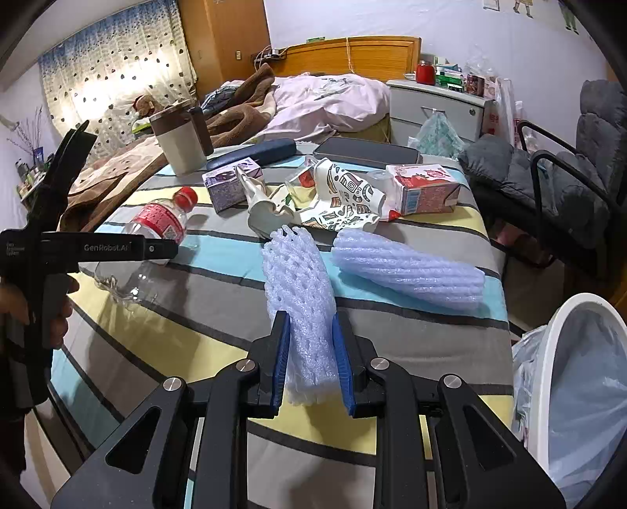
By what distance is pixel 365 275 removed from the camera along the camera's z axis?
0.533ft

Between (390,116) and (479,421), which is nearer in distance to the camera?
(479,421)

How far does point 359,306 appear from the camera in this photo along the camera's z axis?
6.43 inches

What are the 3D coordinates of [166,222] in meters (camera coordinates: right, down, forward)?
(-0.134, -0.035, 0.200)

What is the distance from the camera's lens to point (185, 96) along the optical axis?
1838mm

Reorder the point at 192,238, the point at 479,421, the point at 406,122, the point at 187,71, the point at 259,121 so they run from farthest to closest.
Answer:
the point at 187,71 → the point at 406,122 → the point at 259,121 → the point at 192,238 → the point at 479,421

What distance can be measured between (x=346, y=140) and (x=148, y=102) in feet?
7.856

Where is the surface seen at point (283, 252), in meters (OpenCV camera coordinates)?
(-0.015, -0.004, 0.148)

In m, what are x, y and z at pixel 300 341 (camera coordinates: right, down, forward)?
(-0.003, 0.039, 0.110)

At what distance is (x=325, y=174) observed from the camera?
0.711ft

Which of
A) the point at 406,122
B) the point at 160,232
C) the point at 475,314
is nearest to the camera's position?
the point at 475,314

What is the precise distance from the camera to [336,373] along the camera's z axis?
0.101m

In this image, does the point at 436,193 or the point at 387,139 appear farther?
the point at 387,139

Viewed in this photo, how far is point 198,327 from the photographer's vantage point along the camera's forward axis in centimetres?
16.6

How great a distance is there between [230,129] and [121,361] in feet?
2.532

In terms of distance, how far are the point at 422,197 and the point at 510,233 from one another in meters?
0.930

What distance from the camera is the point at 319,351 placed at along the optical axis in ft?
0.350

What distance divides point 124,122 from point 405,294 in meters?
2.745

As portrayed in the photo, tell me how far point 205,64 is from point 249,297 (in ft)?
7.797

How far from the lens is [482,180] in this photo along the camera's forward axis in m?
0.427

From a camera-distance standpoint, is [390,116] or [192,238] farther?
[390,116]

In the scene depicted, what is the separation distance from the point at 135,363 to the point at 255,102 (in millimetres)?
1341

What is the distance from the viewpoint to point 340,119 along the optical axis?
0.741m
